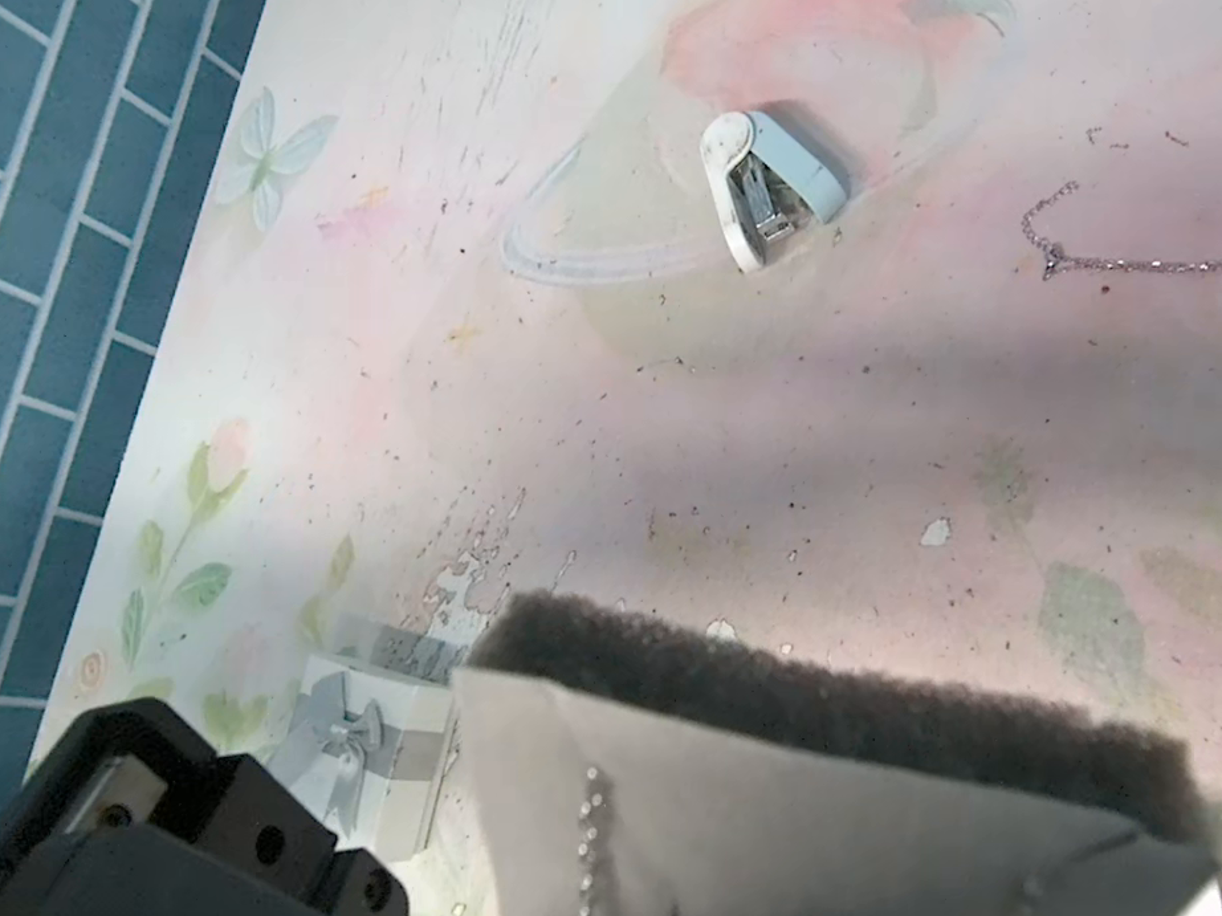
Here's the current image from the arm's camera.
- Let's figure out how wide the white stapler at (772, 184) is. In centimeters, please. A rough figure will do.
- approx. 5 cm
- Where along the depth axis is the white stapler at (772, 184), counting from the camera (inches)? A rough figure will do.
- approx. 16 in
